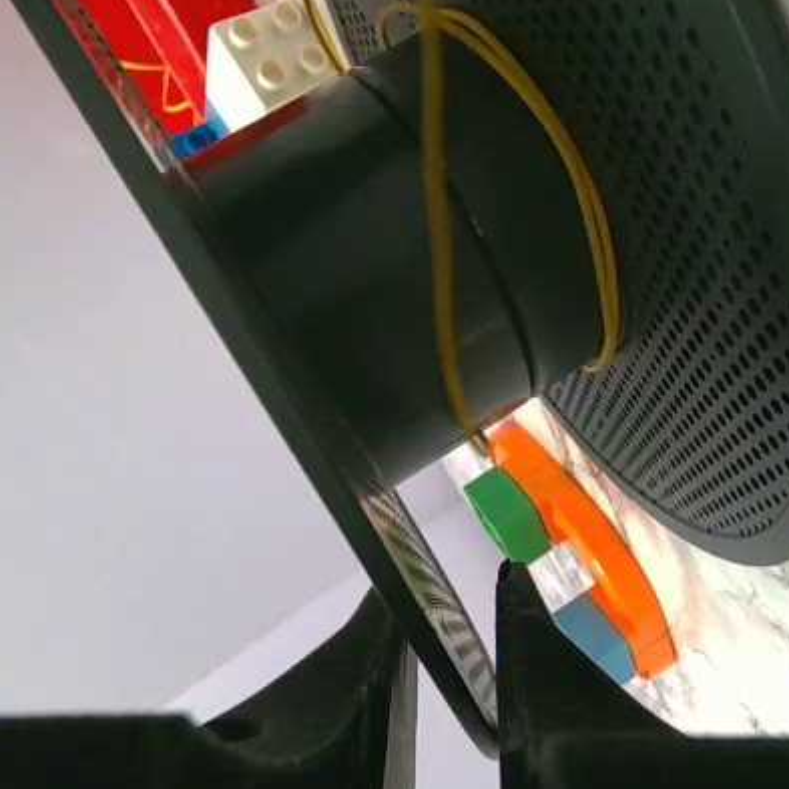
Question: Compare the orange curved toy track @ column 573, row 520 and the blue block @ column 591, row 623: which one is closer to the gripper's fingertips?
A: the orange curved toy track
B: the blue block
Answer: A

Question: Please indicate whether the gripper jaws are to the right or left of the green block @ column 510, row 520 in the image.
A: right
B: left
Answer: B

